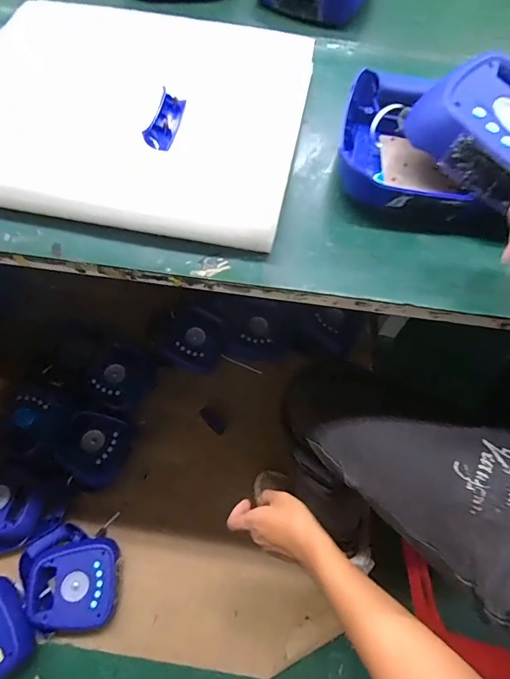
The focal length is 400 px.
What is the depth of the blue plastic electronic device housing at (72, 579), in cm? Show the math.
Opposite edges: (72, 541), (72, 633)
True size ≈ 19.4 cm
Size in the image = 633 − 541 = 92 px
Depth = focal length × true size ÷ size in the image = 400 × 19.4 ÷ 92 = 84.3 cm
